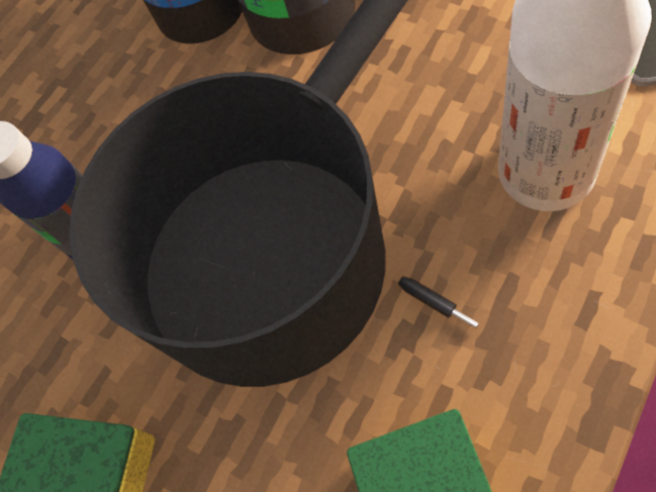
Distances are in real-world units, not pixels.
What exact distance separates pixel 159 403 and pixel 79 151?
0.213m

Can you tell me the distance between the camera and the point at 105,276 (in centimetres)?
40.3

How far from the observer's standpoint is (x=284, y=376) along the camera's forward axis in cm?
41.0

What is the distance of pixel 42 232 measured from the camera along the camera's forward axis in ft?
1.446

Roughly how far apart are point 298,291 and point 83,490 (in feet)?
0.550

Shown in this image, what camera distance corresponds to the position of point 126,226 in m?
0.442

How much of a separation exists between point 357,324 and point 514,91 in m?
0.163

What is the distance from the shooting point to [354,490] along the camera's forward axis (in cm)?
39.0

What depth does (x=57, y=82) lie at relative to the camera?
1.847ft

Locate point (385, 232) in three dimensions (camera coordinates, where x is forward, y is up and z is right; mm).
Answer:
(454, 9, 38)

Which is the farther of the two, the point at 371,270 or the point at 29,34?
the point at 29,34

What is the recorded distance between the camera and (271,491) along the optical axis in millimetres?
398

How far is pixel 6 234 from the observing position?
1.666ft

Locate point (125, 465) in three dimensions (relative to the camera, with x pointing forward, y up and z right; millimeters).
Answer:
(388, -123, -113)

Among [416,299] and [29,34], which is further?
[29,34]

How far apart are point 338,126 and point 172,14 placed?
0.677ft

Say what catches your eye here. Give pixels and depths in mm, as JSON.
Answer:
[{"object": "pot", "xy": [245, 211], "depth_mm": 476}, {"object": "plug", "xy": [434, 300], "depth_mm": 418}, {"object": "bottle", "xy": [28, 180], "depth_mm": 401}]
